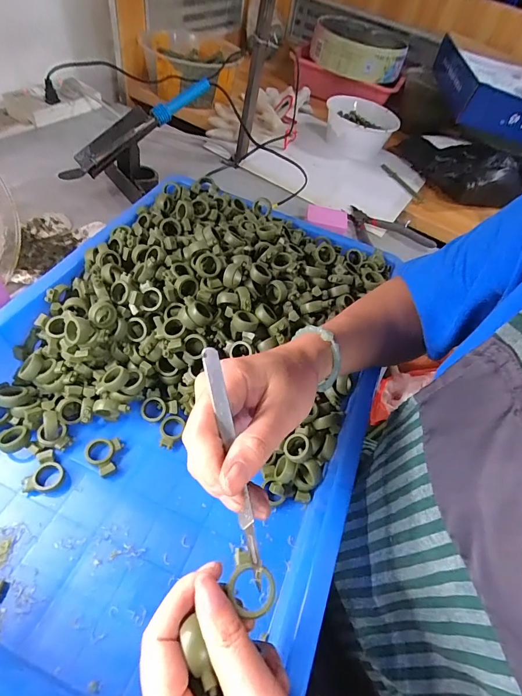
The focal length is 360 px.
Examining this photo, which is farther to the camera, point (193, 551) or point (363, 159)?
point (363, 159)

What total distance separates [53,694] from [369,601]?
22.7cm

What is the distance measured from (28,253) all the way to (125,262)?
19.1 cm

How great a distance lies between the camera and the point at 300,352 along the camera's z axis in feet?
0.879

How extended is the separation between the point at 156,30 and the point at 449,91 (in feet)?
2.513

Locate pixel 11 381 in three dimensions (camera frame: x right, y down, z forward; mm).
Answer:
(-258, 35, 375)

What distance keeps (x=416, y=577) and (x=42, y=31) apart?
1156 millimetres

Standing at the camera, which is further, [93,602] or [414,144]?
[414,144]

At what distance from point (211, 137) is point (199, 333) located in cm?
59.6

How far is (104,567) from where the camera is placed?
1.001 ft

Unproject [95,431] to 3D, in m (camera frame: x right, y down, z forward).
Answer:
(-0.171, 0.087, 0.374)

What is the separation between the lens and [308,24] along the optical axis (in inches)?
56.85

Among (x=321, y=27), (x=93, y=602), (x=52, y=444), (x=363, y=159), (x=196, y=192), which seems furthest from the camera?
(x=321, y=27)

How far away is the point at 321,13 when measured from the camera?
4.411ft

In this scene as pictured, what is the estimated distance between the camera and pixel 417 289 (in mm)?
332

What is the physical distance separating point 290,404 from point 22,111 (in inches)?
35.49

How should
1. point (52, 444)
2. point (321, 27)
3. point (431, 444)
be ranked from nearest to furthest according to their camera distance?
point (431, 444)
point (52, 444)
point (321, 27)

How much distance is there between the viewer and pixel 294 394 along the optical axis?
23.3 centimetres

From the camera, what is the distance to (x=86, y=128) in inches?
33.15

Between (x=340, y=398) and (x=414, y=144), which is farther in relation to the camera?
(x=414, y=144)

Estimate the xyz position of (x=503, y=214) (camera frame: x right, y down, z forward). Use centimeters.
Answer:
(18.4, -10.2, 27.6)

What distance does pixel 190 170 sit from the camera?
0.790 m

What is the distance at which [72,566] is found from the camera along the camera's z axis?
303 mm
